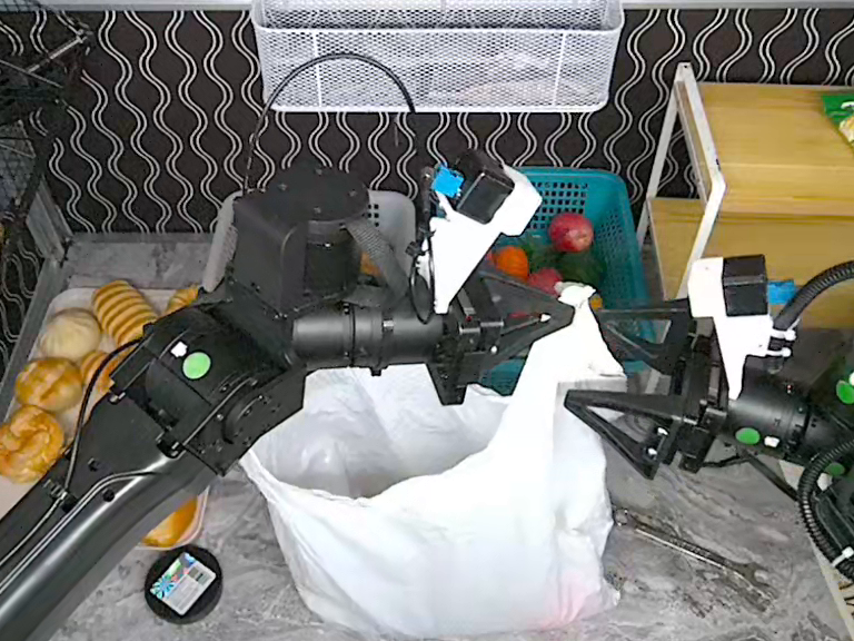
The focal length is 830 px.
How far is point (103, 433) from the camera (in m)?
0.43
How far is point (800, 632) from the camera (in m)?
0.87
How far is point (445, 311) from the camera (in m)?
0.51
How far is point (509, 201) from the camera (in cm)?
47.9
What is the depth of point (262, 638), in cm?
87.1
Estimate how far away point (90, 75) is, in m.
1.07
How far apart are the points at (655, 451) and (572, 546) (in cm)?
24.0
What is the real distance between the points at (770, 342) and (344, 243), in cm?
29.8
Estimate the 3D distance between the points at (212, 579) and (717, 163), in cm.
67.0
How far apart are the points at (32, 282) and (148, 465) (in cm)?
92.2
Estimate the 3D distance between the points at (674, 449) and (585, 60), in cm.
49.9
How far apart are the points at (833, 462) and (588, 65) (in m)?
0.51
